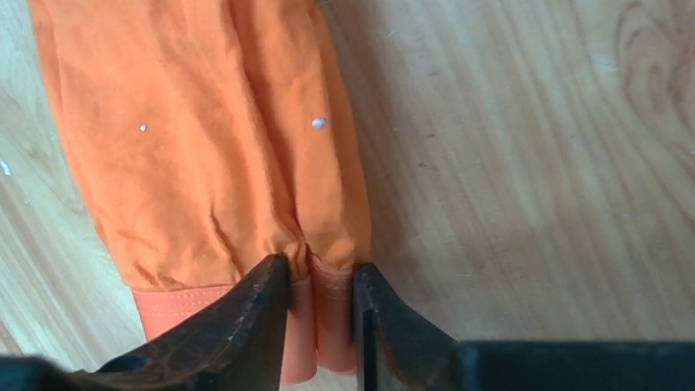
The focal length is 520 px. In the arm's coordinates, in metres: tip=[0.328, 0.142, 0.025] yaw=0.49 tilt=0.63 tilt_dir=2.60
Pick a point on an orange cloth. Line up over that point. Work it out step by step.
Orange cloth: pixel (194, 87)
Where the gripper would land: (319, 269)
Offset right in the picture: about -0.030 m
Offset up in the picture: about 0.052 m
Picture right, in the arm's axes = (cos(yaw), sin(yaw)) = (cos(0.49), sin(0.49)) = (0.882, 0.471)
Picture up, in the arm's axes = (-sin(yaw), cos(yaw)) = (-0.471, 0.882)
Move = offset right * picture right + offset up * picture up = -0.030 * (0.882, 0.471) + 0.052 * (-0.471, 0.882) = (-0.051, 0.032) m
New position = tip + move = (0.328, 0.142) + (-0.051, 0.032) = (0.277, 0.174) m
Distance to move = sqrt((-0.051)^2 + 0.032^2) = 0.060 m
Lined up before moving (within 0.02 m)? 0.060 >= 0.02, so no
